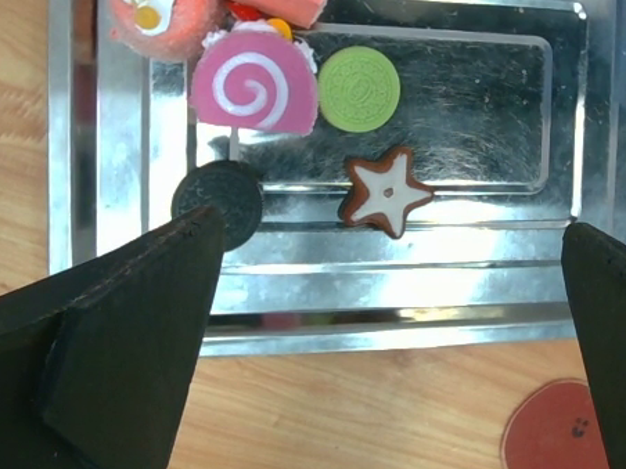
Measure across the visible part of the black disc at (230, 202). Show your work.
Physical size ≈ 4.2 cm
Endpoints: (187, 176), (259, 221)
Size in the image = √((259 − 187)² + (221 − 176)²) = 85 px
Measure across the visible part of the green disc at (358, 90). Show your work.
Physical size ≈ 4.4 cm
Endpoints: (358, 47), (358, 132)
Size in the image = 132 − 47 = 85 px
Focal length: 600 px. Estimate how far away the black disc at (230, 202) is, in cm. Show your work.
Depth = focal length × physical size ÷ size in the image = 600 × 4.2 ÷ 85 = 29.6 cm
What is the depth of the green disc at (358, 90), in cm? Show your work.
Depth = focal length × physical size ÷ size in the image = 600 × 4.4 ÷ 85 = 31.1 cm
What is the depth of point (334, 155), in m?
0.324
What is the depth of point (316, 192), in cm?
32.3
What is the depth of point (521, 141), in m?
0.346
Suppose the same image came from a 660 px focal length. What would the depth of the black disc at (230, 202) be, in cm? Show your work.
Depth = focal length × physical size ÷ size in the image = 660 × 4.2 ÷ 85 = 32.6 cm
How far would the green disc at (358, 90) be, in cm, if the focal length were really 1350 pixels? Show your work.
Depth = focal length × physical size ÷ size in the image = 1350 × 4.4 ÷ 85 = 69.9 cm
